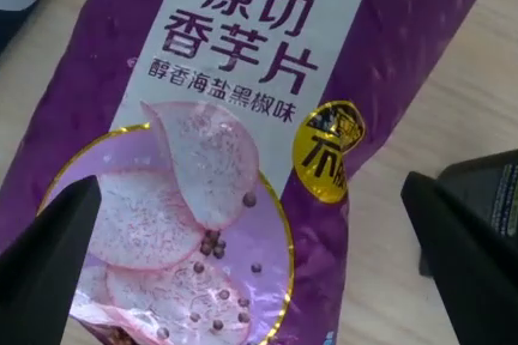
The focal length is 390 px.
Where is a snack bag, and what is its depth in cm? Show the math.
Location: (230, 94)
Opposite edges: (50, 84), (347, 194)
Size in pixels = sqrt((347 - 50)**2 + (194 - 84)**2) = 317 px
Physical size ~ 12.1 cm
Distance = focal length * physical size / size in pixels = 390 * 12.1 / 317 = 14.9 cm
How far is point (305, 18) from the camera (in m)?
0.14
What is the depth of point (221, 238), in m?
0.14
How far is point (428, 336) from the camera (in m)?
0.23
